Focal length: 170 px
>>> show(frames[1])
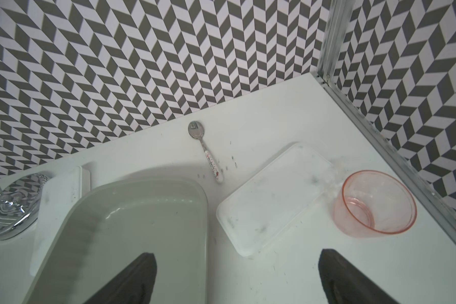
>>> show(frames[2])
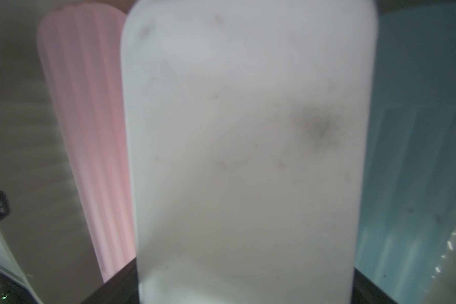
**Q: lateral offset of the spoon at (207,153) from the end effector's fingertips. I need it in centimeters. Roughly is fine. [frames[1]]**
I'd say 4 centimeters left.

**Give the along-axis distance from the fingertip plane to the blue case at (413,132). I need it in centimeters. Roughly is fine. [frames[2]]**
2 centimeters in the pointing direction.

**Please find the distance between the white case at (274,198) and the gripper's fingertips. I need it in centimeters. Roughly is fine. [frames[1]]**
Estimated at 21 centimeters.

